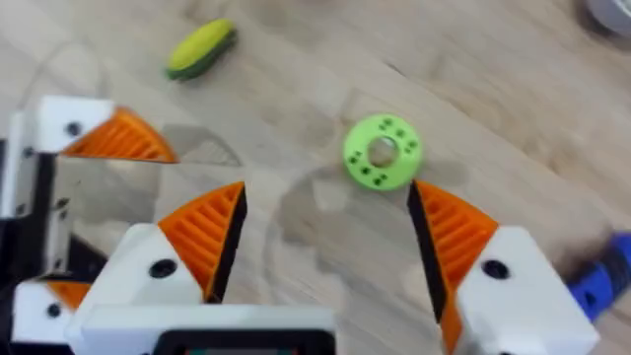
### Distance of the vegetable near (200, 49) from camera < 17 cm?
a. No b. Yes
a.

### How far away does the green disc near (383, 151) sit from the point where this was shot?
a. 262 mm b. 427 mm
b.

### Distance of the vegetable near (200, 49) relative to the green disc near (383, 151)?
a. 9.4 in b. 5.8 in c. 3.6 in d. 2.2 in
a.

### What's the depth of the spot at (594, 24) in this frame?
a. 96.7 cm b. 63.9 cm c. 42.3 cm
c.

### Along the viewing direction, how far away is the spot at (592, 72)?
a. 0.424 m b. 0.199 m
a.

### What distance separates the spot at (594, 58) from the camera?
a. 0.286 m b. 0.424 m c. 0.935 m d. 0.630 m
b.

